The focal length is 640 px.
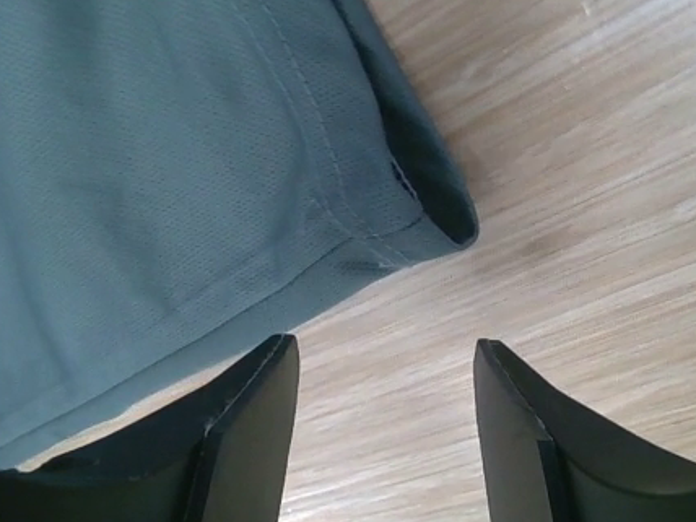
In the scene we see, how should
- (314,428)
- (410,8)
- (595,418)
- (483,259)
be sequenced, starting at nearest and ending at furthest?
(595,418)
(410,8)
(483,259)
(314,428)

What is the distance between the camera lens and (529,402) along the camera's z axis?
0.099 metres

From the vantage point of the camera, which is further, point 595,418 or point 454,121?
point 454,121

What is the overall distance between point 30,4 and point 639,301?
165 mm

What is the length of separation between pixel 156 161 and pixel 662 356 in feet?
0.471

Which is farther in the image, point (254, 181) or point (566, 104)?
point (254, 181)

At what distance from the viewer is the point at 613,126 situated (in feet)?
0.445

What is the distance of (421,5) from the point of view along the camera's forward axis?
13.3cm

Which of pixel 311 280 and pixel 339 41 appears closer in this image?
pixel 339 41

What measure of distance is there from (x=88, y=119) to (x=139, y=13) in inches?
1.33

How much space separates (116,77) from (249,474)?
4.14 inches

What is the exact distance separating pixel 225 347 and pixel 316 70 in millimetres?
93

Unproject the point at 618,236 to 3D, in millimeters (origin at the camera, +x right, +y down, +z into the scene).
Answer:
(65, -6, 149)

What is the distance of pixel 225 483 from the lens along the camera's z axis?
8.8 cm

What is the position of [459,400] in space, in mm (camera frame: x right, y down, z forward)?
(34, 43, 192)

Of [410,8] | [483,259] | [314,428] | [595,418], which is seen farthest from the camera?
[314,428]

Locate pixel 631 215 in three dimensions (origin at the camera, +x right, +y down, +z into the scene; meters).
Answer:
(0.067, -0.011, 0.145)

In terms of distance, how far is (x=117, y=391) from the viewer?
0.226 m

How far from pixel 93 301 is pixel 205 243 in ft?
0.161

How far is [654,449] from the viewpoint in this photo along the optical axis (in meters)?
0.080

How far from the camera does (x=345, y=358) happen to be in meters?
0.193

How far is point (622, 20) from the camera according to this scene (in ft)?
0.407

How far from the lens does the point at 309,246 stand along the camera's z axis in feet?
0.532
